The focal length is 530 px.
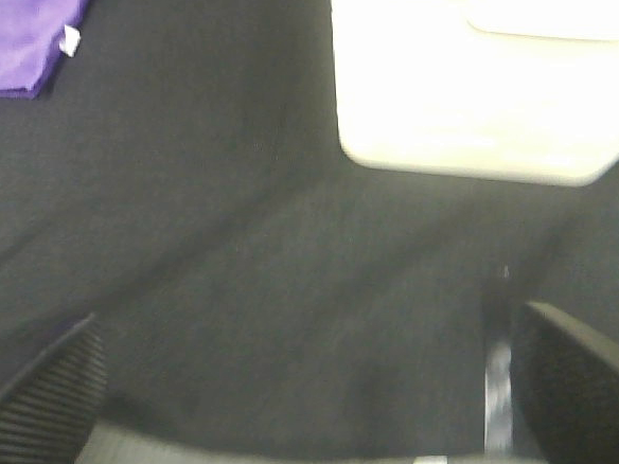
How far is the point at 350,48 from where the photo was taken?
28.9 cm

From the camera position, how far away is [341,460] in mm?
327

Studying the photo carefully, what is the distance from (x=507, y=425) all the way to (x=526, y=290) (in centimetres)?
8.9

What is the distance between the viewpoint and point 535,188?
15.72 inches

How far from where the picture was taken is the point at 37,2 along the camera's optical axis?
46.0 cm

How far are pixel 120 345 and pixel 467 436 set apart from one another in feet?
0.746

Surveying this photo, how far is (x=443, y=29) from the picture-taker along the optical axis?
26.8cm

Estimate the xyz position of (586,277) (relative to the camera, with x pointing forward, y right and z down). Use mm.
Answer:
(371, 190, 31)

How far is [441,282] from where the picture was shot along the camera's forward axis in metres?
0.371

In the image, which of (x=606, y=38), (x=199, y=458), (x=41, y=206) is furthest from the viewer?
(x=41, y=206)

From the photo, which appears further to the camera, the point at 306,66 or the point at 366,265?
the point at 306,66

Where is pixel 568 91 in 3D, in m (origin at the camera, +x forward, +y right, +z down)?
(0.299, 0.146, -0.079)

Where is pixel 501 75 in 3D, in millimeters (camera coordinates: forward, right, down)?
(293, 106, -87)

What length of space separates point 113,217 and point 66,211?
36 millimetres

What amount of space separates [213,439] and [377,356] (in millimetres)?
114

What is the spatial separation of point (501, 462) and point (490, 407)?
31mm

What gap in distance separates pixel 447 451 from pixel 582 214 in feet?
0.639

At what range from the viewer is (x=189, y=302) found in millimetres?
365

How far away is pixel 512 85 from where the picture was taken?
0.299m

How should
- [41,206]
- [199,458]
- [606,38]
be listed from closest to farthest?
1. [606,38]
2. [199,458]
3. [41,206]

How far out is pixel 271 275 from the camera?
37.3 centimetres

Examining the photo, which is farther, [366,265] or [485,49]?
[366,265]

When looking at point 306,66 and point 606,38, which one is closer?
point 606,38
